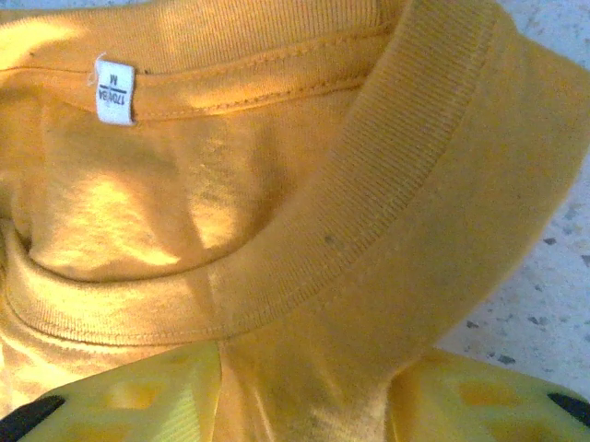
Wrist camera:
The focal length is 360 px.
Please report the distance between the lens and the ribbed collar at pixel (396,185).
0.076 m
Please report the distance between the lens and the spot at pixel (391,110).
0.077 m
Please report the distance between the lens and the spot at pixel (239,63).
0.093 m
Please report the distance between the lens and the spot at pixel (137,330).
0.102 m
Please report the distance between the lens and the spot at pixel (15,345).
0.111 m
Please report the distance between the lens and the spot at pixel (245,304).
0.092 m
